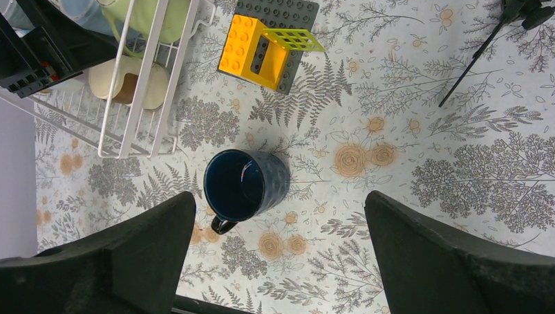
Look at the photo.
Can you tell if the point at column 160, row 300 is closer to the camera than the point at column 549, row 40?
yes

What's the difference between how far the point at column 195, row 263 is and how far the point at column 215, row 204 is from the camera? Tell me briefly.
Roughly 11.6 cm farther from the camera.

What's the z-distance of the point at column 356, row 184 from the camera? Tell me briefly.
That's 38.8 cm.

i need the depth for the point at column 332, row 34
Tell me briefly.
The point at column 332, row 34 sits about 39.9 cm away.

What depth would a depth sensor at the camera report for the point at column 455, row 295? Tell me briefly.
I'd say 7.1 cm.

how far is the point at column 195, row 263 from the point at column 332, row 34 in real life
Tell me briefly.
41.5 cm

